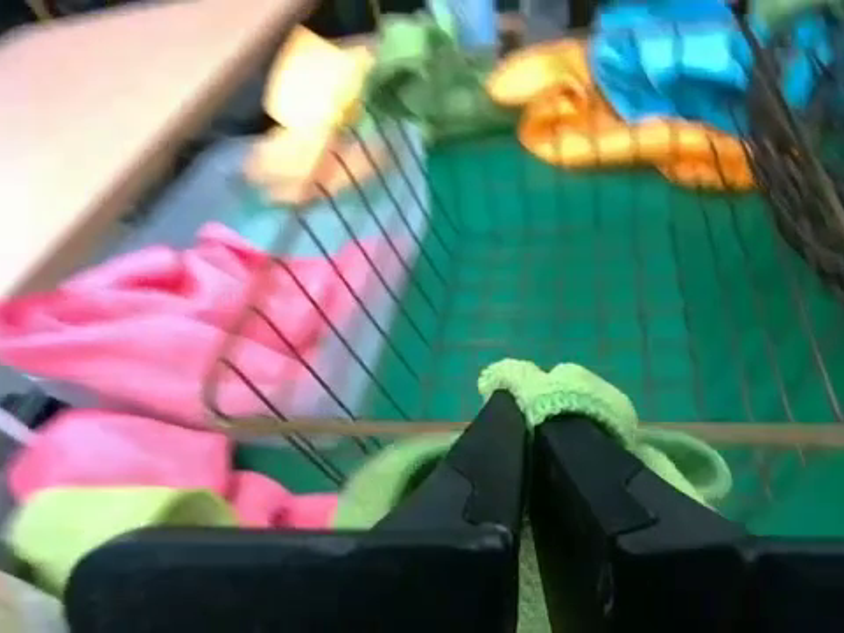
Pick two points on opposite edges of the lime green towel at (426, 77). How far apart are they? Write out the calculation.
True size ≈ 13.3 cm
Endpoints: (376, 53), (514, 119)
Apparent size = √((514 - 376)² + (119 - 53)²) = 153 px
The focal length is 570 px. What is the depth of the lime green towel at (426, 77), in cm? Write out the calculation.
Depth = focal length × true size / apparent size = 570 × 13.3 / 153 = 49.5 cm
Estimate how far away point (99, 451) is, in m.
0.263
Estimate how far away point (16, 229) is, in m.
0.554
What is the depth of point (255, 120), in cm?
63.3
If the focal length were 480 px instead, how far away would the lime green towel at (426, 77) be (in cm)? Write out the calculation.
Depth = focal length × true size / apparent size = 480 × 13.3 / 153 = 41.7 cm
